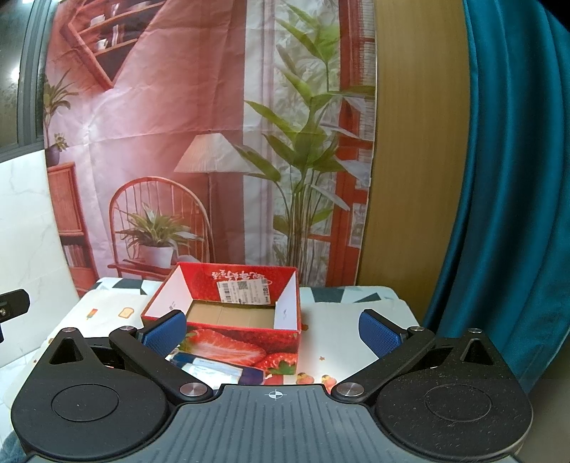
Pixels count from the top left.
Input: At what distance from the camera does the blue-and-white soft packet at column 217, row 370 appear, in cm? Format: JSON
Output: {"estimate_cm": 41.9}
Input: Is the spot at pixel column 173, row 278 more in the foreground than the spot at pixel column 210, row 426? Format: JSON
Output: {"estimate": false}
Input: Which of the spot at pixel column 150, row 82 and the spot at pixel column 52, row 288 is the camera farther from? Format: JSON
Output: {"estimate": "spot at pixel column 52, row 288"}
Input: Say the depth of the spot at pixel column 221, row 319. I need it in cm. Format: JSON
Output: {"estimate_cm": 64.9}
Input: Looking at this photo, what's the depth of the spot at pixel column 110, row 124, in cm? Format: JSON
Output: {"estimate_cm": 71.3}
